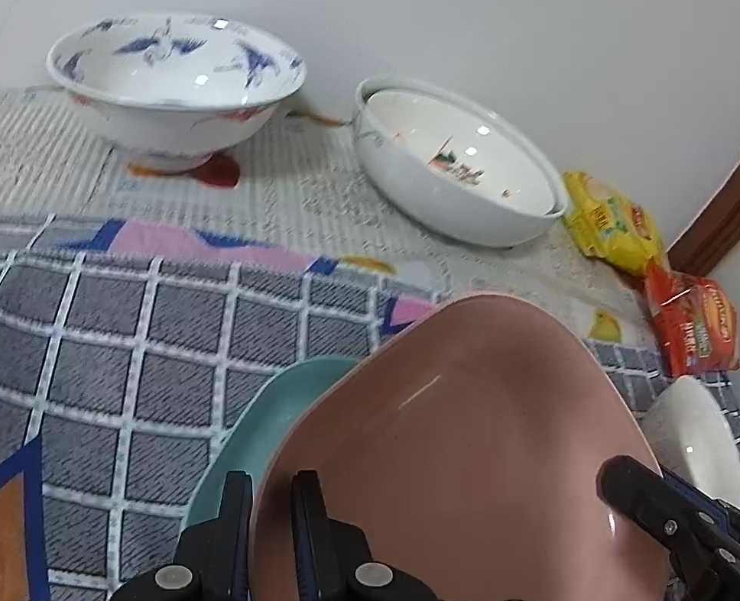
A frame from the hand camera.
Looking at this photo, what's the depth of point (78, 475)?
161 millimetres
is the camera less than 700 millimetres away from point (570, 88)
yep
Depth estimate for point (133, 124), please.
237 millimetres
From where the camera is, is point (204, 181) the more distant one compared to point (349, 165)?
nope
